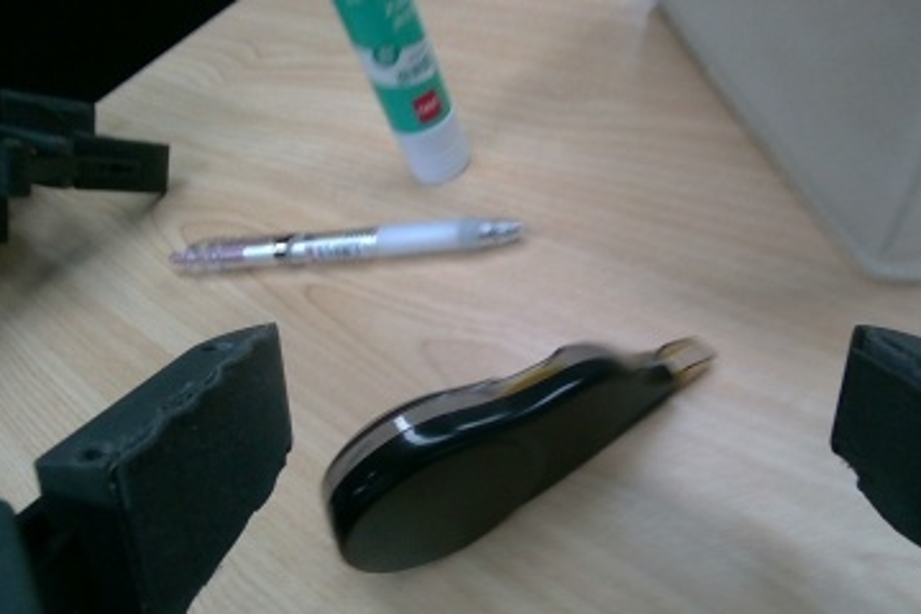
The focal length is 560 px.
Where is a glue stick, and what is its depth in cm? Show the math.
Location: (408, 83)
Opposite edges: (376, 97), (438, 68)
Apparent span = √((438 - 376)² + (97 - 68)²) = 68 px
Physical span ≈ 2.4 cm
Distance = focal length · physical span / apparent span = 560 · 2.4 / 68 = 19.8 cm
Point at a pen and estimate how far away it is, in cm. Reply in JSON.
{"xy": [349, 241], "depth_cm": 20.3}
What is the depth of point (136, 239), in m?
0.252
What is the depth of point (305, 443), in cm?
16.8
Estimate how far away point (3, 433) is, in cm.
20.0
